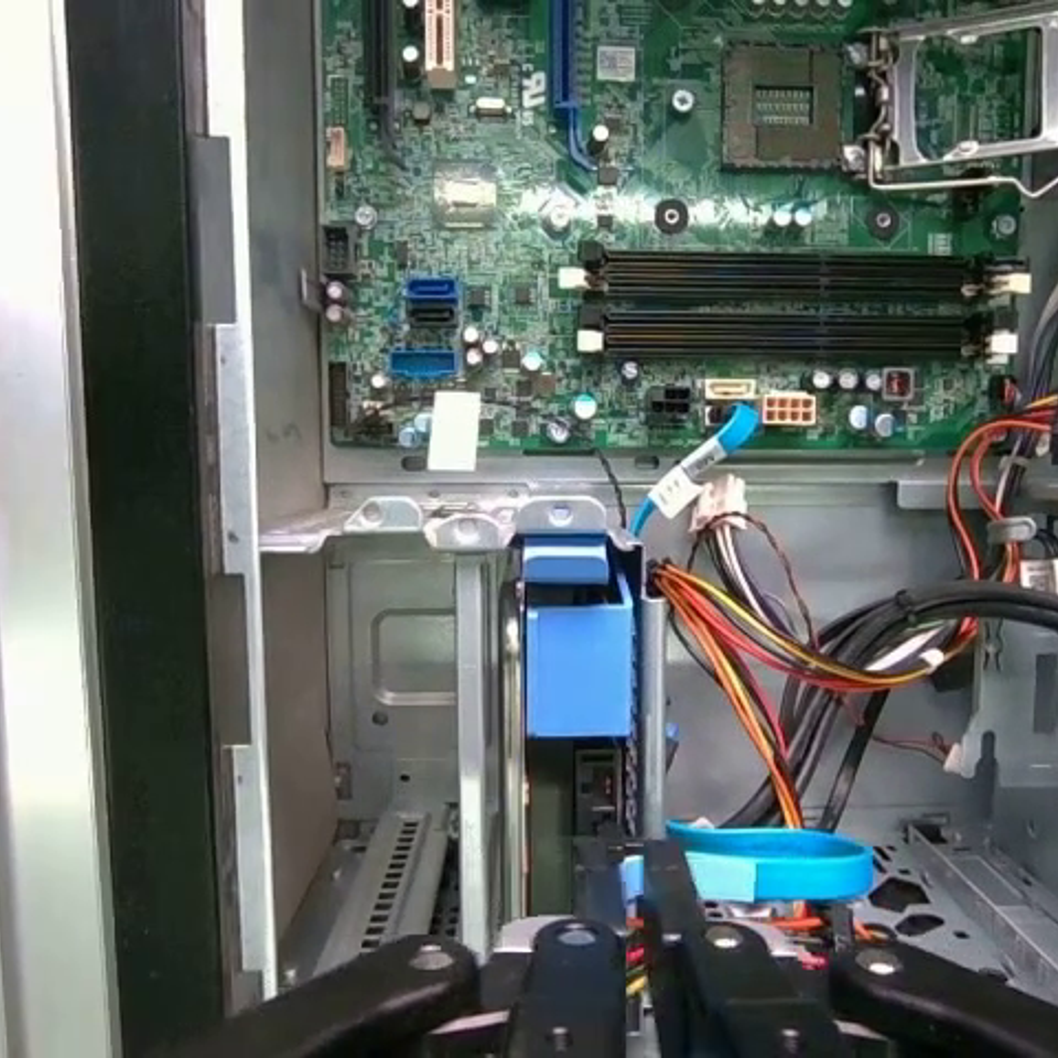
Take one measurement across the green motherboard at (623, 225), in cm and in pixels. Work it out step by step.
Actual span ≈ 23.9 cm
Opposite edges: (325, 225), (1017, 225)
Span in the image = 1017 − 325 = 692 px
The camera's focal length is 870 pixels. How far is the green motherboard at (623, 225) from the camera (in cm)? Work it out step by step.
Depth = focal length × actual span ÷ span in the image = 870 × 23.9 ÷ 692 = 30.0 cm
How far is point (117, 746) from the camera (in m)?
0.153
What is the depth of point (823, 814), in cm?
32.0
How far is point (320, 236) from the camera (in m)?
0.291
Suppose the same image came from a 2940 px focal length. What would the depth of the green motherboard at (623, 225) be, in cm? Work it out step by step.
Depth = focal length × actual span ÷ span in the image = 2940 × 23.9 ÷ 692 = 101.5 cm
